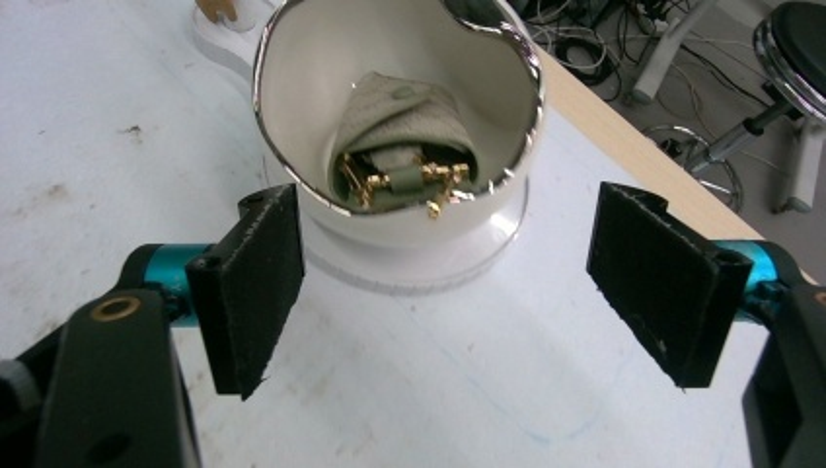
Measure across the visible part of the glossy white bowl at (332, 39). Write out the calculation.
Real size ≈ 11.9 cm
Edge pixels: (260, 123), (538, 123)
Size in pixels = 538 − 260 = 278 px
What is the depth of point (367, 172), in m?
0.205
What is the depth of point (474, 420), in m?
0.215
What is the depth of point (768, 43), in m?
0.793
